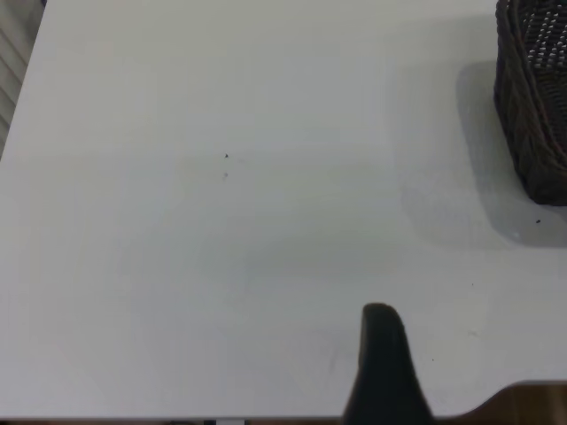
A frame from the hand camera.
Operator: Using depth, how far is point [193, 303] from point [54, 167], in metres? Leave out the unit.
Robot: 0.195
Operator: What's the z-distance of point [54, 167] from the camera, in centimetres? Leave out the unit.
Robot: 51.4
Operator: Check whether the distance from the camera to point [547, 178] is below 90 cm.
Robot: yes
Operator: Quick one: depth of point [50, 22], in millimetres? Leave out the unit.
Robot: 598
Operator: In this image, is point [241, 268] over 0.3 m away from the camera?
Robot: yes
